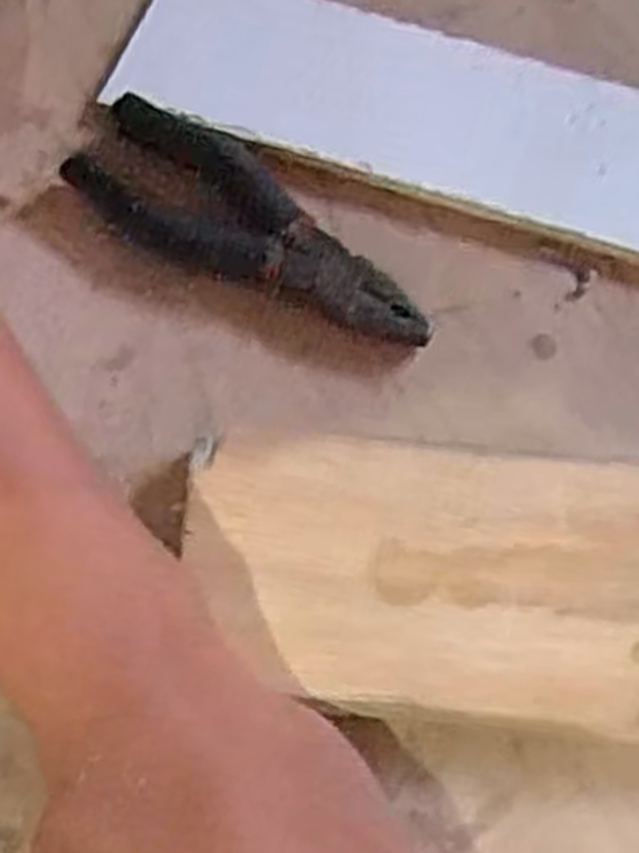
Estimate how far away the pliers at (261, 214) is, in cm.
42.2
